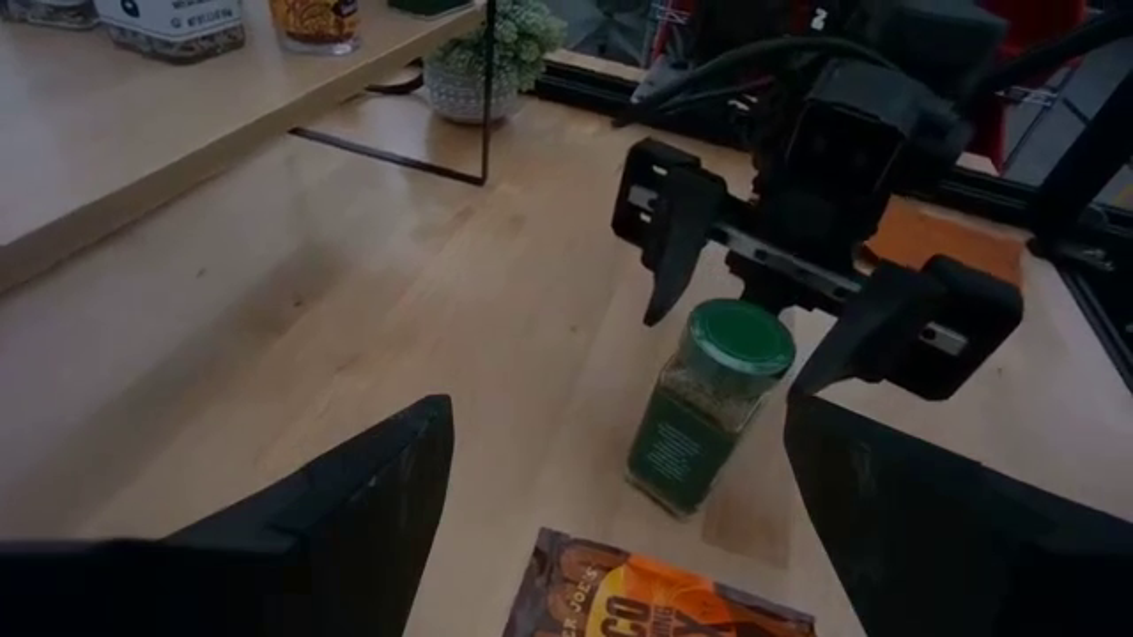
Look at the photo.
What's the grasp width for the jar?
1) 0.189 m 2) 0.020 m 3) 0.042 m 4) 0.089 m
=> 3
